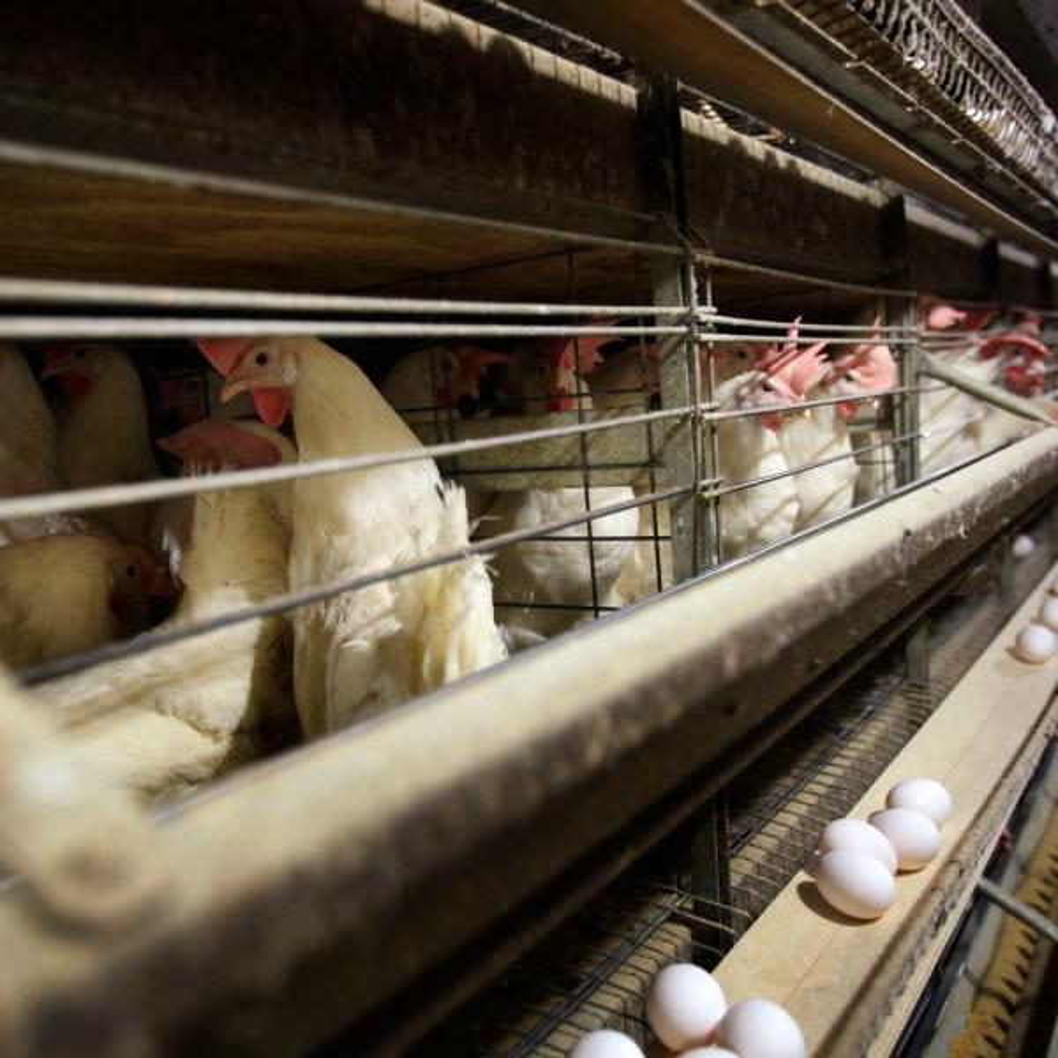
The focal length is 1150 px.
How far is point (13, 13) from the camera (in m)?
0.471
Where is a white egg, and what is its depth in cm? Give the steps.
Location: (685, 1005)
Endpoints: (678, 1050), (690, 963)
Size in the image = sqrt((690 - 678)^2 + (1050 - 963)^2) = 88 px
Real size ≈ 5.2 cm
Depth = focal length * real size / size in the image = 1150 * 5.2 / 88 = 68.0 cm
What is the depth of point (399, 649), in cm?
72.9
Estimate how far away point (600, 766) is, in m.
0.430
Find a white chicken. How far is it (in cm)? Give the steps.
Location: (364, 542)
Endpoints: (297, 337), (417, 693)
Size in the image = sqrt((417 - 297)^2 + (693 - 337)^2) = 376 px
Real size ≈ 25.0 cm
Depth = focal length * real size / size in the image = 1150 * 25.0 / 376 = 76.5 cm
